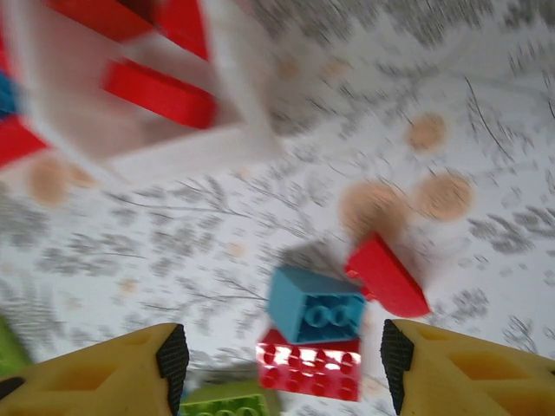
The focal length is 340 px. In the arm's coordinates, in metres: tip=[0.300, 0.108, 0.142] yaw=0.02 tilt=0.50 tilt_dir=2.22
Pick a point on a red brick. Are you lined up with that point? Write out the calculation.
Red brick: pixel (311, 368)
Going straight down, the gripper lands at: (342, 255)
Offset right in the picture: about -0.017 m
Offset up in the picture: about -0.067 m
Picture right, in the arm's axes = (cos(yaw), sin(yaw)) = (cos(0.02), sin(0.02)) = (1.000, 0.020)
Picture up, in the arm's axes = (-sin(yaw), cos(yaw)) = (-0.020, 1.000)
Move = offset right * picture right + offset up * picture up = -0.017 * (1.000, 0.020) + (-0.067) * (-0.020, 1.000) = (-0.016, -0.067) m
New position = tip + move = (0.300, 0.108) + (-0.016, -0.067) = (0.284, 0.041) m
Length of the move = sqrt((-0.016)^2 + (-0.067)^2) = 0.069 m
Lined up (within 0.02 m)? 0.069 >= 0.02, so no
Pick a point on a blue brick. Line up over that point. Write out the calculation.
Blue brick: pixel (314, 305)
Going straight down, the gripper lands at: (342, 255)
Offset right in the picture: about -0.013 m
Offset up in the picture: about -0.025 m
Picture right, in the arm's axes = (cos(yaw), sin(yaw)) = (cos(0.02), sin(0.02)) = (1.000, 0.020)
Picture up, in the arm's axes = (-sin(yaw), cos(yaw)) = (-0.020, 1.000)
Move = offset right * picture right + offset up * picture up = -0.013 * (1.000, 0.020) + (-0.025) * (-0.020, 1.000) = (-0.012, -0.025) m
New position = tip + move = (0.300, 0.108) + (-0.012, -0.025) = (0.288, 0.083) m
Length of the move = sqrt((-0.012)^2 + (-0.025)^2) = 0.028 m
Lined up to begin with (within 0.02 m)? 0.028 >= 0.02, so no
